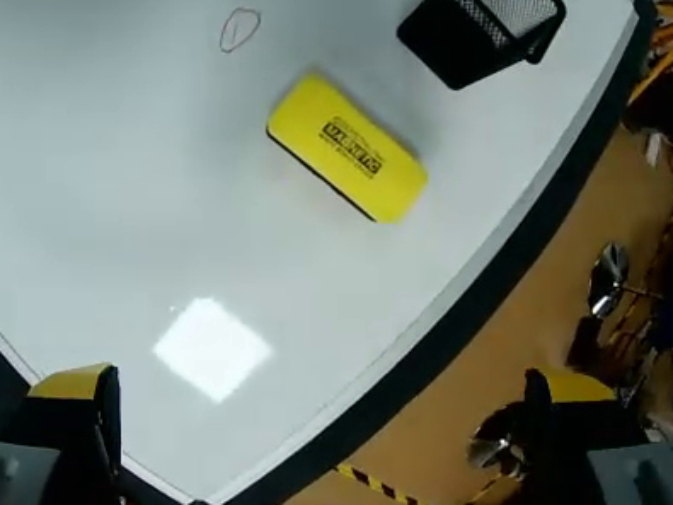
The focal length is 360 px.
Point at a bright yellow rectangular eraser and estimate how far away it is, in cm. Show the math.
Pixel: (316, 123)
Opposite edges: (287, 97), (410, 207)
Span in pixels = √((410 - 287)² + (207 - 97)²) = 165 px
True span ≈ 11.0 cm
Depth = focal length · true span / span in pixels = 360 · 11.0 / 165 = 24.0 cm
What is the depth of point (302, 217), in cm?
25.5
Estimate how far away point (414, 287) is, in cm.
27.5
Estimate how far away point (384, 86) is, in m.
0.259
